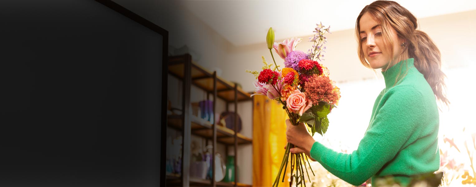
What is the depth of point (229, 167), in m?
3.357
